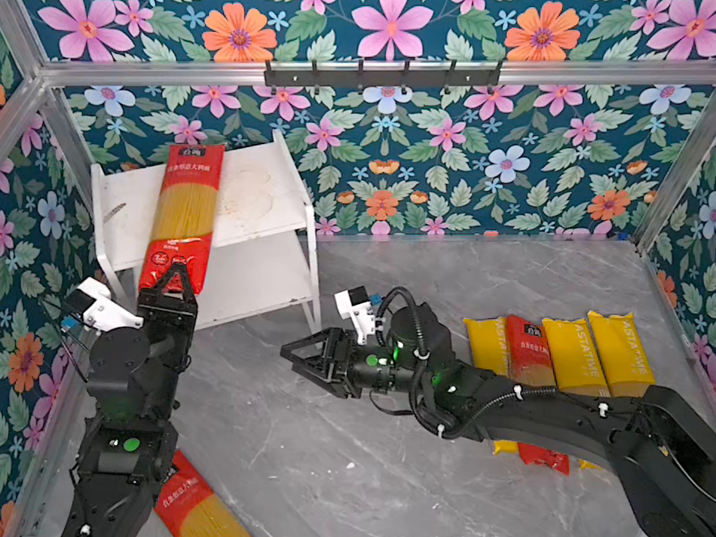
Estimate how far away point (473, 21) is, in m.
0.893
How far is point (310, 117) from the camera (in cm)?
104.0
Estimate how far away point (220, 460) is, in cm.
92.7
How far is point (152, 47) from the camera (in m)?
0.925
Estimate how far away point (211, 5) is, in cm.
87.4
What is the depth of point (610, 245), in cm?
122.8
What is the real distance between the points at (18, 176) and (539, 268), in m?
1.002
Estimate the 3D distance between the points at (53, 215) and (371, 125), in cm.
62.8
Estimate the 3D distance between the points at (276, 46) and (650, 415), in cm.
78.5
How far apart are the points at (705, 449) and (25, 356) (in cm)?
100.2
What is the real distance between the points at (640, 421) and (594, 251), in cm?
78.6
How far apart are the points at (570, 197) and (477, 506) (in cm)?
68.6
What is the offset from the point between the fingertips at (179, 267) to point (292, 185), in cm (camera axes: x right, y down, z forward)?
13.7, -12.5, 9.6
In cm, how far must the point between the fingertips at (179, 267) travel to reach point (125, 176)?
23.0
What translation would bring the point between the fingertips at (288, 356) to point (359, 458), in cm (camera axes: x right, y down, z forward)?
10.0, 18.7, 15.0
